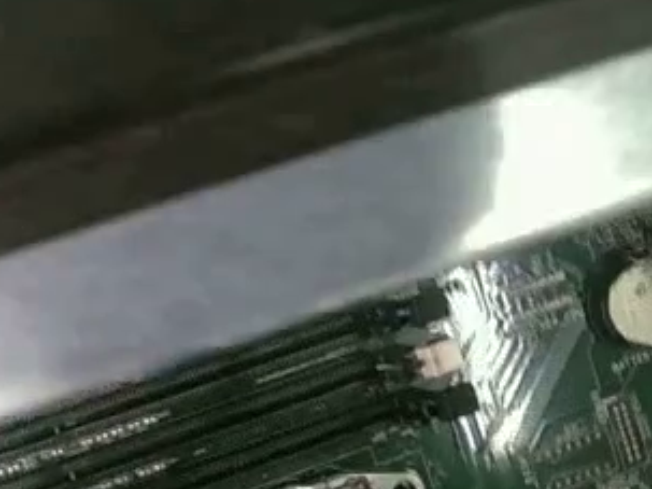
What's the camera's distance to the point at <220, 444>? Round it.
18cm
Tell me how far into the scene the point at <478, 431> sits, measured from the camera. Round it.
20cm
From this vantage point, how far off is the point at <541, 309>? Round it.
20cm
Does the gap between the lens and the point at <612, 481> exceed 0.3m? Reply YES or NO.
NO
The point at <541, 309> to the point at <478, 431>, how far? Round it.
3cm
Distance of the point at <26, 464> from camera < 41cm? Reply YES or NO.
YES
